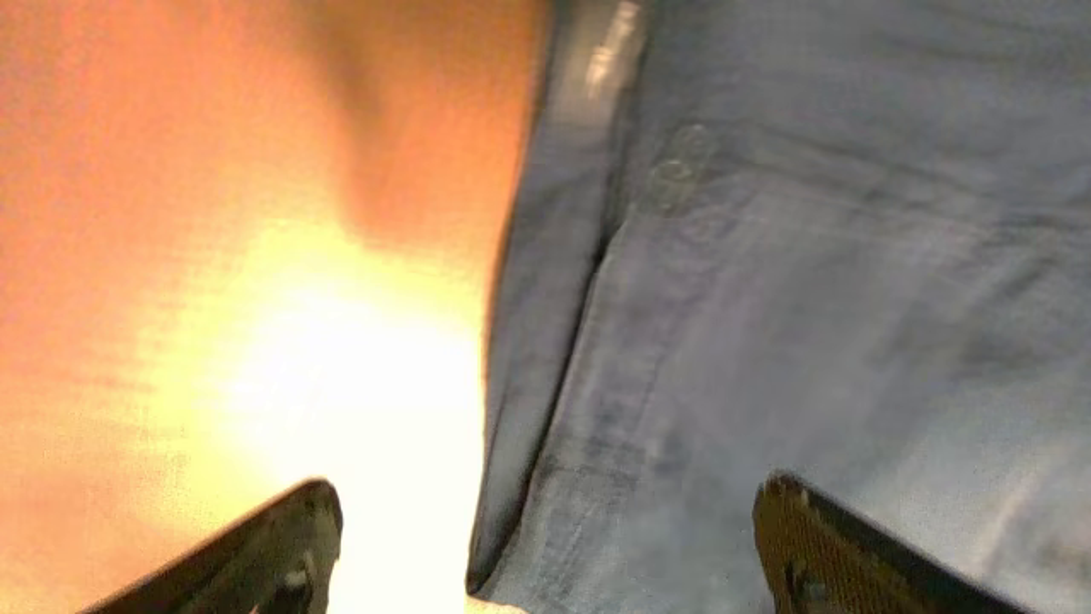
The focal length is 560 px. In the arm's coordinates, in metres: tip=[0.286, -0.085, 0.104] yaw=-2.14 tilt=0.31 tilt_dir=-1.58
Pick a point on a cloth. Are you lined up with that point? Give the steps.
Cloth: at (793, 295)
Going straight down, the gripper lands at: (463, 311)
Offset right in the image ≈ 0.140 m
Offset up in the image ≈ -0.002 m
Image right, in the arm's axes = (cos(yaw), sin(yaw)) = (cos(-2.14), sin(-2.14)) = (-0.539, -0.842)
Image up, in the arm's axes = (-sin(yaw), cos(yaw)) = (0.842, -0.539)
Move = offset right * image right + offset up * image up = 0.140 * (-0.539, -0.842) + (-0.002) * (0.842, -0.539) = (-0.077, -0.117) m
Target = tip + move = (0.286, -0.085) + (-0.077, -0.117) = (0.209, -0.202) m
Distance to move = sqrt((-0.077)^2 + (-0.117)^2) = 0.140 m
Lined up (within 0.02 m)? 0.140 >= 0.02, so no
